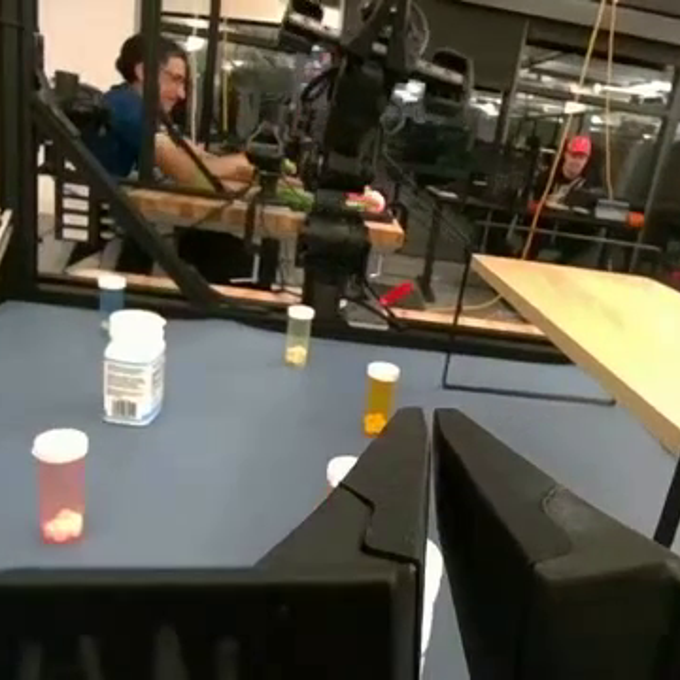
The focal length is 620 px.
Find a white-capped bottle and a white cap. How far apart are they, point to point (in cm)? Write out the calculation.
White-capped bottle: pixel (133, 367), depth ≈ 47.8 cm
White cap: pixel (61, 444), depth ≈ 33.8 cm
Offset across the image ≈ 3.9 cm
Depth offset = 47.8 - 33.8 = 14.0 cm
Distance = √(offset across the image² + depth offset²) = √(3.9² + 14.0²) = 14.5 cm
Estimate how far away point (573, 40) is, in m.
3.98
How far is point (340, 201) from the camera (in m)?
0.71
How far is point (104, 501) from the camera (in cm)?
39.5
